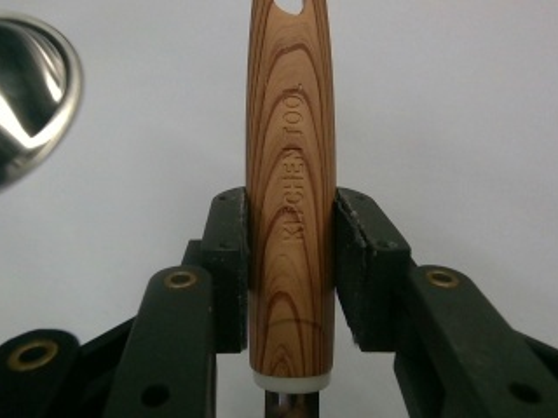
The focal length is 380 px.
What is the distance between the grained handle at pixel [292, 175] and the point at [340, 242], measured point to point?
2.1 cm

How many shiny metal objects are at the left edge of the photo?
There is one shiny metal object at the left edge.

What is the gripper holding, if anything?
It is holding a kitchen tool by its wood-grained handle.

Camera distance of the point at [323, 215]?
9.7 cm

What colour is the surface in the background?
The background surface is a pale greyish white.

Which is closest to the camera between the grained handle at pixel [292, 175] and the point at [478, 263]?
The grained handle at pixel [292, 175]

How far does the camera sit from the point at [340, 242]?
9.5 cm

